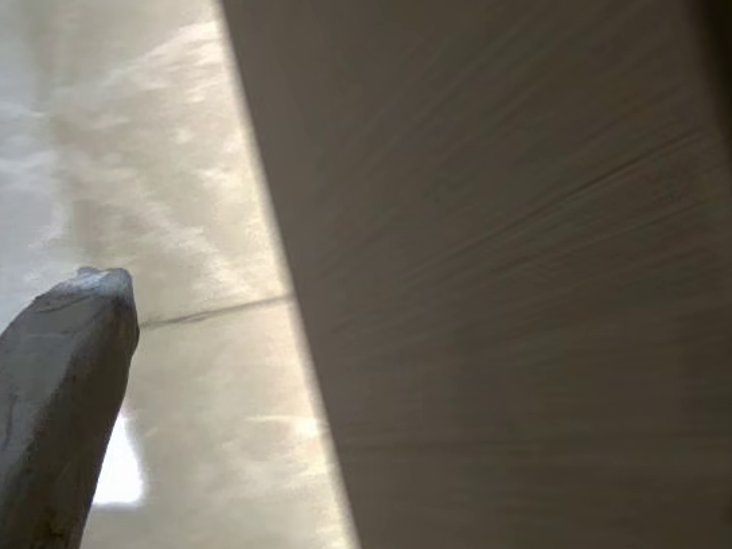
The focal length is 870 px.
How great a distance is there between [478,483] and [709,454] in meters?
0.088

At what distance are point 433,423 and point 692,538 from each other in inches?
3.91

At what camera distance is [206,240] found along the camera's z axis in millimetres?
557

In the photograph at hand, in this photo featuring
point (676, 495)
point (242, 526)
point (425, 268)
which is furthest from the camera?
point (242, 526)

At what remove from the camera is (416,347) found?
253mm

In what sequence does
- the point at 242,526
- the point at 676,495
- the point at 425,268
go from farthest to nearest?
the point at 242,526, the point at 425,268, the point at 676,495

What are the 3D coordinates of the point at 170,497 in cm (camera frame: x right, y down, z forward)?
(-11.6, 13.3, 51.3)

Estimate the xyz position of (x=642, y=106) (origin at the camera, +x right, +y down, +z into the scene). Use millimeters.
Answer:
(53, -32, 167)

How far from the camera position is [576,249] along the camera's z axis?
0.185 meters

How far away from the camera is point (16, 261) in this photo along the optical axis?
51.9 cm

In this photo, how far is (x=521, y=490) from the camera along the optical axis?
0.699ft

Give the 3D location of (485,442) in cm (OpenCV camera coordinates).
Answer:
(3.2, 4.4, 22.6)

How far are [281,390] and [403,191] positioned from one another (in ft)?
1.057

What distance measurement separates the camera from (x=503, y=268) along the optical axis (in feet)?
0.682

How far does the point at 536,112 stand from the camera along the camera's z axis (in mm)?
189

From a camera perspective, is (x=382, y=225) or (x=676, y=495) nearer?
(x=676, y=495)

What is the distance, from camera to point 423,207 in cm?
23.8

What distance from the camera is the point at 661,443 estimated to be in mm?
167

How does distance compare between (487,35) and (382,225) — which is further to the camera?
(382,225)

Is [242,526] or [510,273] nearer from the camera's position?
[510,273]

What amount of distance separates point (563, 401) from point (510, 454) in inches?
1.09

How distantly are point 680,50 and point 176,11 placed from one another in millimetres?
483

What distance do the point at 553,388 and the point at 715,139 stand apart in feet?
0.225
